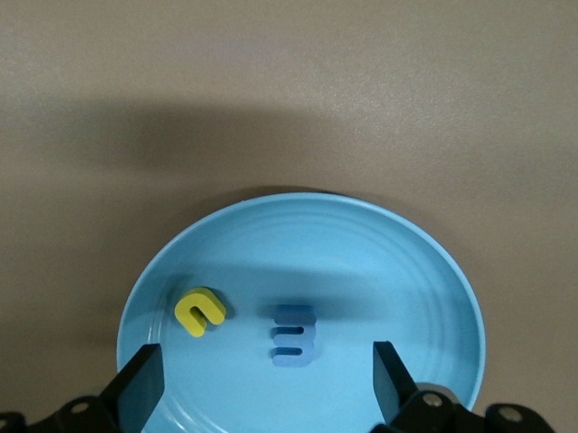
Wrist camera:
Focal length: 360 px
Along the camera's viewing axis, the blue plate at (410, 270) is nineteen centimetres out.
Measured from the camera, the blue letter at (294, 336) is twenty centimetres away.
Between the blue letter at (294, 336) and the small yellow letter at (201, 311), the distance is six centimetres.
